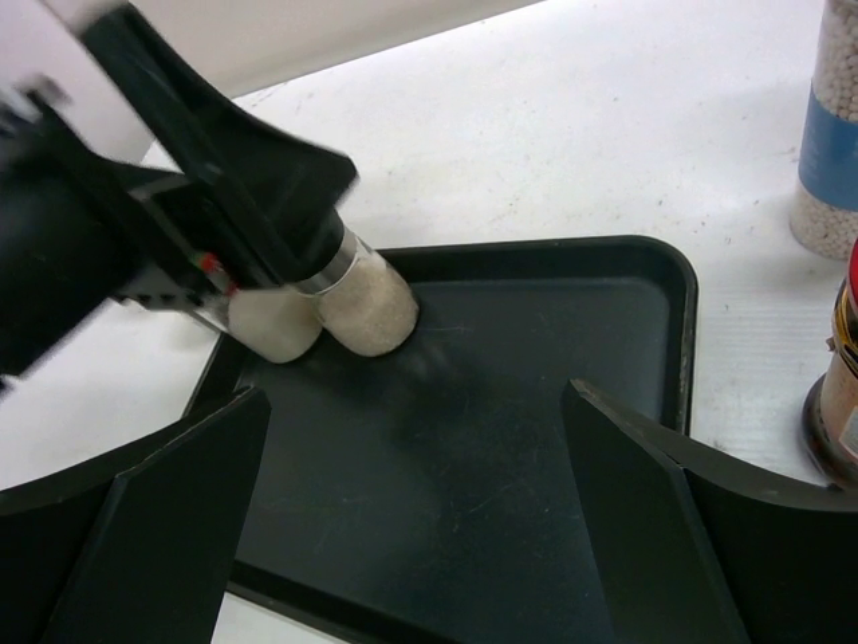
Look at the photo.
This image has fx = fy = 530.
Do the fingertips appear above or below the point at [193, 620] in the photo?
above
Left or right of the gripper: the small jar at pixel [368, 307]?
left
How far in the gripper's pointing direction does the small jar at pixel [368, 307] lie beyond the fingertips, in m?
0.143
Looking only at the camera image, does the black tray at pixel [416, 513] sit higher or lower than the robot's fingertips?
lower
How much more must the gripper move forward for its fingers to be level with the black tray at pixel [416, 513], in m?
0.031
